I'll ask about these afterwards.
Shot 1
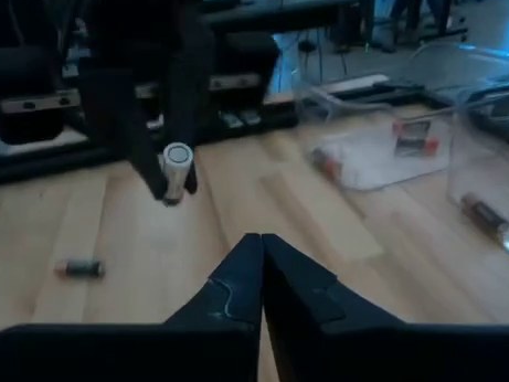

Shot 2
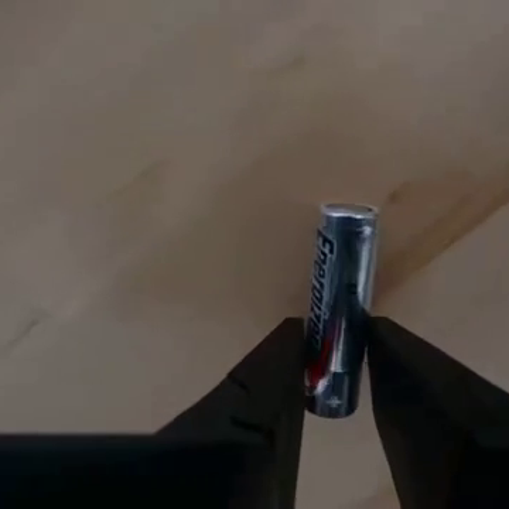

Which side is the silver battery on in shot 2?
right

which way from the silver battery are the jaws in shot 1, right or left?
right

